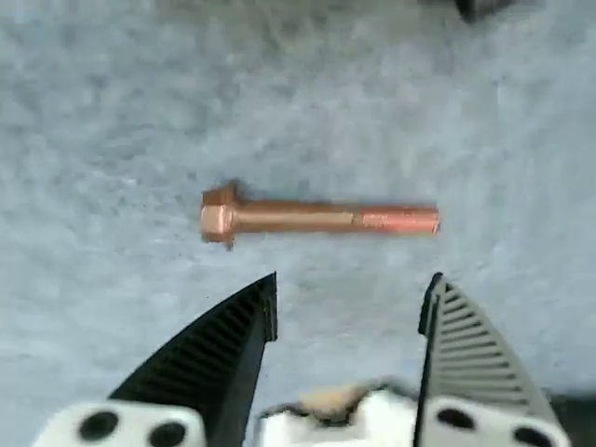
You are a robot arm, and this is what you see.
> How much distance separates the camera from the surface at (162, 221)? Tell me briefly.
5.3 inches.
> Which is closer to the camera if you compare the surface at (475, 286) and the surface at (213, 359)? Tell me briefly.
The surface at (213, 359), it seems.
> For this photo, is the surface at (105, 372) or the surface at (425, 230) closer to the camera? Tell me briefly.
the surface at (425, 230)
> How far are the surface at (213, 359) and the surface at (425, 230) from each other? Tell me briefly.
It comes to 3.1 inches.
